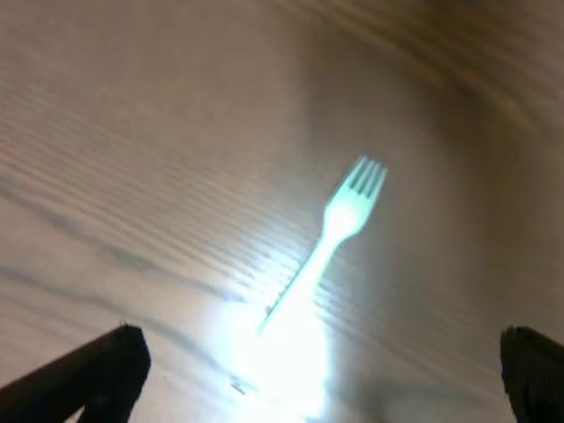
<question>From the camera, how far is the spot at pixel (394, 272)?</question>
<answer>25.7 centimetres.</answer>
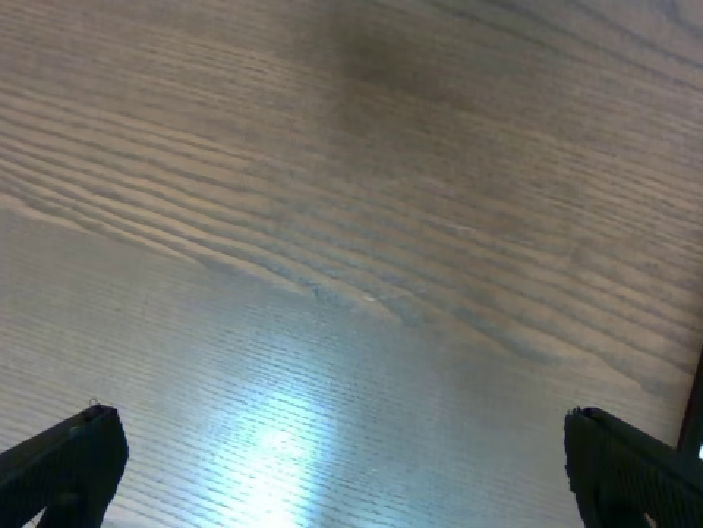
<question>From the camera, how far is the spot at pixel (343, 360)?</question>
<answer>31.2 centimetres.</answer>
